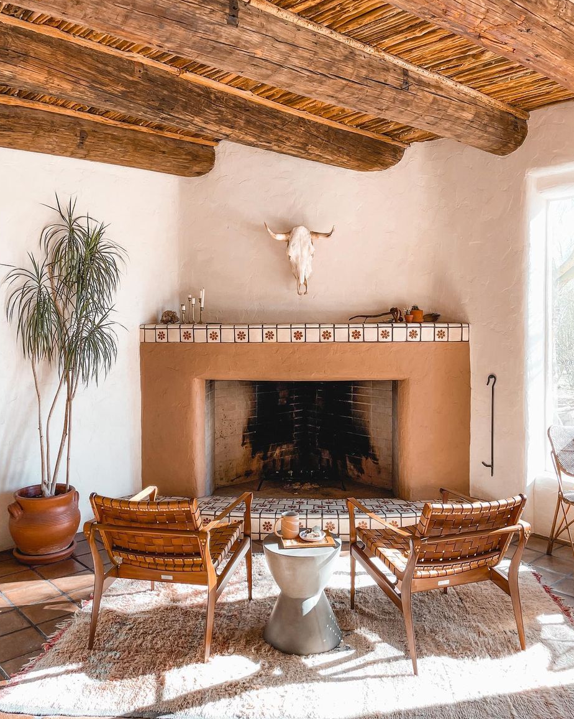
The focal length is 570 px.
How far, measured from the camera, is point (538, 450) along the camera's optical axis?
4180 mm

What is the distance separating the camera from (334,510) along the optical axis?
414cm

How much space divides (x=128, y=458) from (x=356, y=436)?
195 centimetres

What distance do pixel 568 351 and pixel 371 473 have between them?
1.87m

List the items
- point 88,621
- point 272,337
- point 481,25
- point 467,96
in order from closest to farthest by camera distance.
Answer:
point 481,25 → point 88,621 → point 467,96 → point 272,337

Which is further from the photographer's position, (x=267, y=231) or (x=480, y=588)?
(x=267, y=231)

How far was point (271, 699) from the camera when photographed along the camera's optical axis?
2304 mm

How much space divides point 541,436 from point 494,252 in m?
1.38

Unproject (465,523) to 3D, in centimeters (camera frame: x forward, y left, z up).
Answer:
(255, -80, -73)

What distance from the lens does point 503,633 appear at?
2.78m

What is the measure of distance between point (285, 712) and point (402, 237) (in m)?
3.41

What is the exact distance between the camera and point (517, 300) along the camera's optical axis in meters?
4.08

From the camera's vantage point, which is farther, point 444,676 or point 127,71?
point 127,71

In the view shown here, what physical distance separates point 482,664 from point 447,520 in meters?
0.67

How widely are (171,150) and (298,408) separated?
2462 mm

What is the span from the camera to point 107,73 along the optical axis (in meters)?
3.09

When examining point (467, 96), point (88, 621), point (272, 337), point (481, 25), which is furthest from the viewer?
point (272, 337)

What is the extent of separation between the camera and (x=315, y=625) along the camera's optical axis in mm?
2657

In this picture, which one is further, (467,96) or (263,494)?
(263,494)

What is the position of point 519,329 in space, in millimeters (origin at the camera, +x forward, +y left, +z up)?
(4075, -1655, 214)

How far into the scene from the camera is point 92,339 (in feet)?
13.2

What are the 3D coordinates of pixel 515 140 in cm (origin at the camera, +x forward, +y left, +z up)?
(397, -157, 151)

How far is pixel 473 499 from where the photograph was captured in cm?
371
